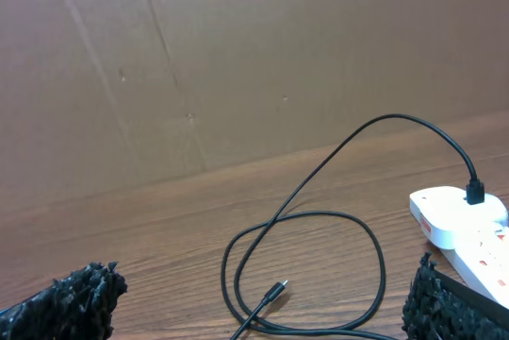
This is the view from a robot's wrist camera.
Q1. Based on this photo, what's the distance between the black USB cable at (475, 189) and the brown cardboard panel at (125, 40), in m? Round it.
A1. 0.58

